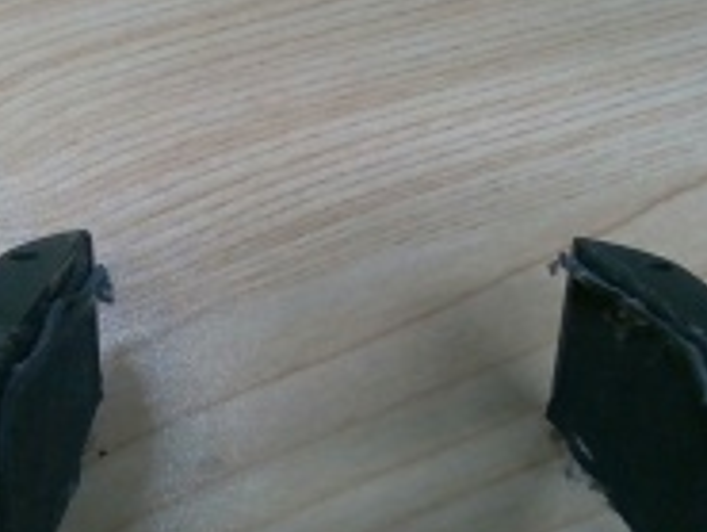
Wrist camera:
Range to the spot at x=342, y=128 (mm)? 133 mm.
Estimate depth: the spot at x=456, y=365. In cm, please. 11.6 cm.
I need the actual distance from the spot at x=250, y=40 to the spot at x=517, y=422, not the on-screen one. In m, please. 0.076 m.
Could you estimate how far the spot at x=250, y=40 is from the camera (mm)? 140 mm.
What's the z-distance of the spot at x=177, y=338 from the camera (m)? 0.111 m.
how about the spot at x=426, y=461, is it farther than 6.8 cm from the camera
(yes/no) Yes.
